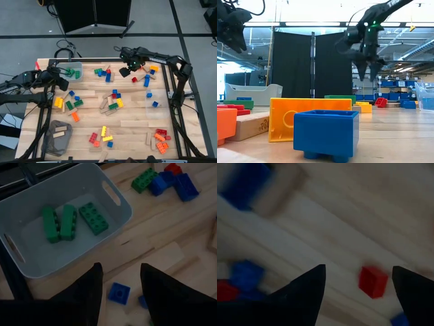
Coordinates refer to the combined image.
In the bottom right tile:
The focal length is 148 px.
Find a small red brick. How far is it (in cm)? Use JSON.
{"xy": [373, 281], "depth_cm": 18.5}
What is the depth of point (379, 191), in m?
0.193
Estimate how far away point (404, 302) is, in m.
0.093
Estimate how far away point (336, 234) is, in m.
0.205
